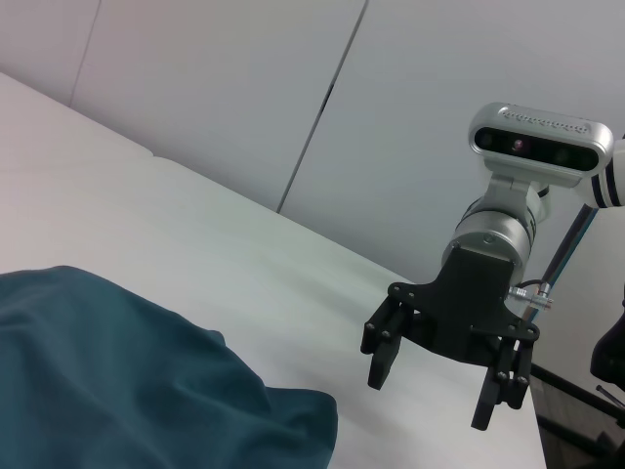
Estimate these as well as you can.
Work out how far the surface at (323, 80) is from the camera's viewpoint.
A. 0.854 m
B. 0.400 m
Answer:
A
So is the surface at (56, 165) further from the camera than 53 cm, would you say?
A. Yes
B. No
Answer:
A
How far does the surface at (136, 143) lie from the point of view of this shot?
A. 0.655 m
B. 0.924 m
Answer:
B
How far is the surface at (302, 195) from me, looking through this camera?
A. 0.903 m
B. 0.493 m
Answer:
A
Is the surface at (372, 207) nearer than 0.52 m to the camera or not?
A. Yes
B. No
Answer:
B
